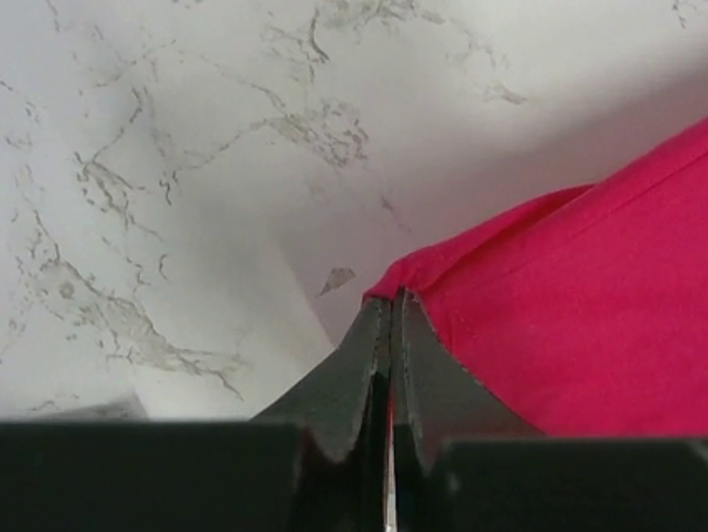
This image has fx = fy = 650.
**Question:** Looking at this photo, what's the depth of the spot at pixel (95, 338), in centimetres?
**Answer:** That's 19.8 cm.

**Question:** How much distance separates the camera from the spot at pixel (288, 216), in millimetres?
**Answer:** Roughly 194 mm from the viewpoint.

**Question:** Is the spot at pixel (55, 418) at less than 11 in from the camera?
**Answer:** Yes

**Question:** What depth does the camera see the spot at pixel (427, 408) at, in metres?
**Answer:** Roughly 0.084 m.

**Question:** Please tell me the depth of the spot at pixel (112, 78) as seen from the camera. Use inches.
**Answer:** Depth: 7.2 in.

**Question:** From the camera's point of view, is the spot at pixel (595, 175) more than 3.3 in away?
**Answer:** Yes

